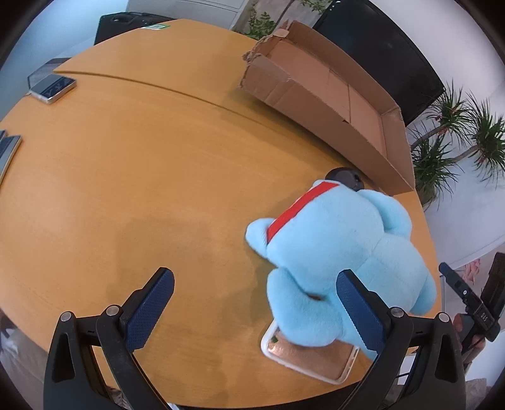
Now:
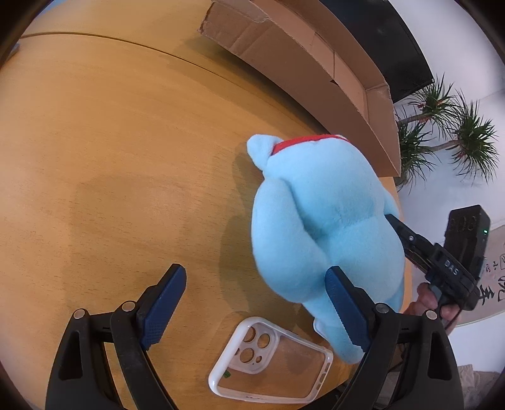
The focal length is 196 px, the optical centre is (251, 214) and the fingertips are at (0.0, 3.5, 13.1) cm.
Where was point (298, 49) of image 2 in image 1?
[315, 100]
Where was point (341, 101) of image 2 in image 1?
[355, 135]
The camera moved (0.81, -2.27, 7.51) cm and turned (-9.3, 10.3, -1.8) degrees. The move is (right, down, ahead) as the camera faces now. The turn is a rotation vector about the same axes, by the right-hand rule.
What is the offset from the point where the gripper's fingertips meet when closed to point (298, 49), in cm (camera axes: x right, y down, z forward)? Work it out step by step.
In image 1: (315, 100)
Lens distortion: too large to triangulate
Depth by eye ≈ 16.6 cm
Right of the camera ≈ 5.5 cm
Down from the camera ≈ -19.5 cm
Offset = (right, down, depth) - fingertips = (5.5, -19.5, 16.6) - (0.0, 3.5, 13.1) = (5.5, -23.0, 3.5) cm
Between the fingers? no
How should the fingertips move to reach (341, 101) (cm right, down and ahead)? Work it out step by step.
In image 1: (355, 135)
Lens distortion: too large to triangulate
Depth by eye ≈ 22.4 cm
Right of the camera ≈ 12.8 cm
Down from the camera ≈ -16.2 cm
Offset = (right, down, depth) - fingertips = (12.8, -16.2, 22.4) - (0.0, 3.5, 13.1) = (12.8, -19.7, 9.3) cm
Between the fingers? no
